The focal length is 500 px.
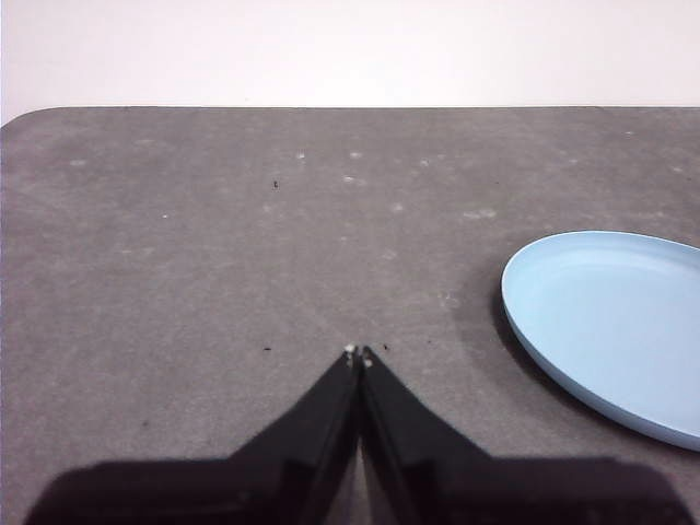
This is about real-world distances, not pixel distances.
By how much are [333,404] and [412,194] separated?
16.63 inches

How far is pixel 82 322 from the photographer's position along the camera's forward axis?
0.316 meters

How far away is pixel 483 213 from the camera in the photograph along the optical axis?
472 millimetres

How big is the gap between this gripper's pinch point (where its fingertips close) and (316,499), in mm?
58

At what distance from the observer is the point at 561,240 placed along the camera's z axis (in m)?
0.386

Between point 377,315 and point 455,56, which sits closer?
point 377,315

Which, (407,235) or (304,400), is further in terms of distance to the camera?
(407,235)

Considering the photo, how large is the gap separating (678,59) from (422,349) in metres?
0.768

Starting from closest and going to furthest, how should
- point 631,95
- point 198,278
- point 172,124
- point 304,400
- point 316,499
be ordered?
point 316,499 < point 304,400 < point 198,278 < point 172,124 < point 631,95

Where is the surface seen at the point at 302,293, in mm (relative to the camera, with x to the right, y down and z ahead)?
(-40, 22, 353)

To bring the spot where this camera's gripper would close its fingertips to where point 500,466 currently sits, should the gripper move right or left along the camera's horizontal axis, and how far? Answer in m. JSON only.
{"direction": "right", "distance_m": 0.016}

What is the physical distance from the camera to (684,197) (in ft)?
1.718

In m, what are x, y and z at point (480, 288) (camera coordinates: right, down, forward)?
(0.091, 0.018, 0.369)

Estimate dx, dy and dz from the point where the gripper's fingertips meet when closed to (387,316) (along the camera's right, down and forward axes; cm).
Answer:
(2.0, 0.9, 20.3)

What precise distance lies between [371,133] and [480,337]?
1.325 feet

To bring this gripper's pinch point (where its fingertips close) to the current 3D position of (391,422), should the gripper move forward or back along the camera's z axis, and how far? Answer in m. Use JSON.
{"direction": "back", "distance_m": 0.043}

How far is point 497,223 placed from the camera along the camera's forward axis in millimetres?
458

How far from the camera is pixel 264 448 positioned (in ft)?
0.267

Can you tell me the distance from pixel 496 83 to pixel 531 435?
25.33 inches

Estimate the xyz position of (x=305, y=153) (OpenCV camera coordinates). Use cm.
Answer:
(-6.2, -13.0, 58.7)

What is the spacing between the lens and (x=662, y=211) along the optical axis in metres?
0.493

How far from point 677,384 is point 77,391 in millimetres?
336

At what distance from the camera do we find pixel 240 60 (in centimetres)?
70.7

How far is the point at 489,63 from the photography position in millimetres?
753

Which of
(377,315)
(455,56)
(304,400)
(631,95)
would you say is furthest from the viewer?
(631,95)

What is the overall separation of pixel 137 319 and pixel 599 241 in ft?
1.128
